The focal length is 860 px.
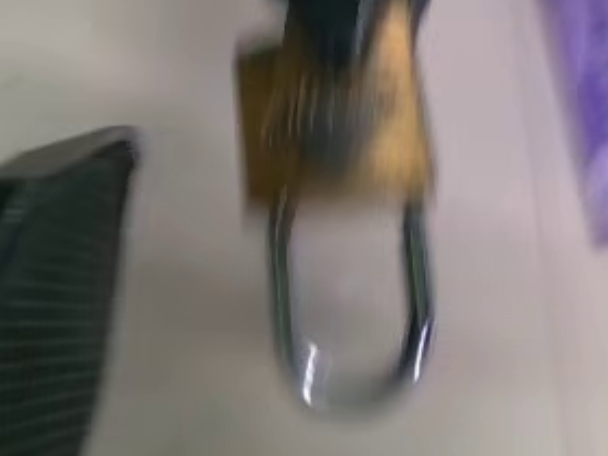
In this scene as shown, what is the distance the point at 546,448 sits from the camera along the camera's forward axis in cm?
28.4

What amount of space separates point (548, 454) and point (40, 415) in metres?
0.236

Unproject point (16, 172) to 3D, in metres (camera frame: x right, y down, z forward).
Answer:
(-0.026, -0.005, 0.081)

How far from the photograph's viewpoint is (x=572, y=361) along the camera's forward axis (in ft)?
1.024

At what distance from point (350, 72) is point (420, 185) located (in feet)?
0.056

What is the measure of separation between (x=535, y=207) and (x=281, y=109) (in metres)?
0.239

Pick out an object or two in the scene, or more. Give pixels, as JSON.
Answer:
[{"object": "silver shackle", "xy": [352, 309]}]

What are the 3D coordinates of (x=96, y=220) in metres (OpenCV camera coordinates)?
(-0.021, -0.001, 0.090)

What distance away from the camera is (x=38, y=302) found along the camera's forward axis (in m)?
0.076

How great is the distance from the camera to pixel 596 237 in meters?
0.325

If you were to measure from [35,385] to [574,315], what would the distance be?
0.276m

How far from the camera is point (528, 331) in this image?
11.79 inches

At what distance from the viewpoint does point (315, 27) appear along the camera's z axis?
101 millimetres

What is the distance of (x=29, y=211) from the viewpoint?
0.075 meters

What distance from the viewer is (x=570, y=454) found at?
0.291 meters
